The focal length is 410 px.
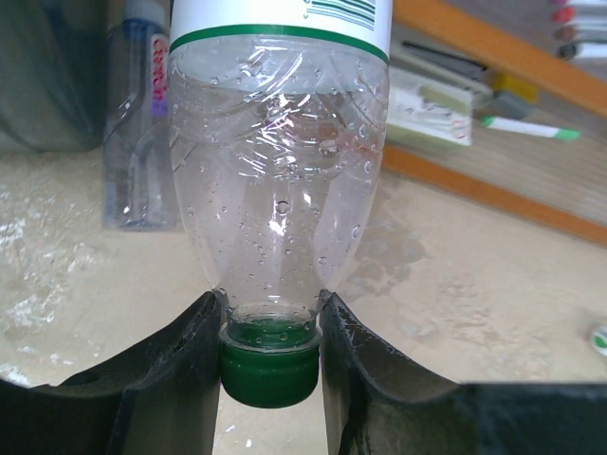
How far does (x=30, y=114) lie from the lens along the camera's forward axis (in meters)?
0.211

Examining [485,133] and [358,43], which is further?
[485,133]

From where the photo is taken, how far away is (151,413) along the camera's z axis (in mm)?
65

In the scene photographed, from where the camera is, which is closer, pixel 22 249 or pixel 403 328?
pixel 22 249

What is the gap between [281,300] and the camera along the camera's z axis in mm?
112

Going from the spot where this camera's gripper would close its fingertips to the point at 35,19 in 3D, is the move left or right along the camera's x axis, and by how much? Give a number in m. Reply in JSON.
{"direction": "left", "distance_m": 0.085}

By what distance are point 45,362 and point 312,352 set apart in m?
0.289

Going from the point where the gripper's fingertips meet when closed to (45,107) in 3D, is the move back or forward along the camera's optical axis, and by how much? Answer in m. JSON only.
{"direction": "forward", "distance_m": 0.059}

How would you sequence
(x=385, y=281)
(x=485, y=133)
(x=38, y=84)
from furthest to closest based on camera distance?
(x=485, y=133), (x=385, y=281), (x=38, y=84)

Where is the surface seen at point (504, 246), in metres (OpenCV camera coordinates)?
(0.221, 0.021, 0.452)

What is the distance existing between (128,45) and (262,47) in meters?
0.253

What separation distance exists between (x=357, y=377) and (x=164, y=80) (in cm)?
29.0

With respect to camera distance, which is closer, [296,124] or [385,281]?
[296,124]

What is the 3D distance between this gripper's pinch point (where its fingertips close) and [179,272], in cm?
22.0

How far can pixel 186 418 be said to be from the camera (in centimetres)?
8.6

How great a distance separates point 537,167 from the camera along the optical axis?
46.5cm

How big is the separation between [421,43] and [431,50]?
0.012 m

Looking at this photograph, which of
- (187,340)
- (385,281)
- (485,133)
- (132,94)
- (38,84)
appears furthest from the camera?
(485,133)

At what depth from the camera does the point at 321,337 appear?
122 millimetres

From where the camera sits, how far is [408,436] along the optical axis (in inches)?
1.88

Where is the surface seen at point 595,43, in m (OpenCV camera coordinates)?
(0.197, -0.124, 0.279)

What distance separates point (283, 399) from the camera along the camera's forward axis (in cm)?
11.2

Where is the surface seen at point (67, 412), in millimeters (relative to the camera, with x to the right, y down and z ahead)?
(-25, 20, 42)

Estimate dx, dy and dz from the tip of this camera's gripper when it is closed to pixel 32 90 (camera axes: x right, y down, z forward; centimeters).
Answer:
(-11.5, -8.9, 3.7)

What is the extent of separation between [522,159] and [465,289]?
6.37 inches

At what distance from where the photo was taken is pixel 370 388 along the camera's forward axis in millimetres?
65

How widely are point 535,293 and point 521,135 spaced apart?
17.8 centimetres
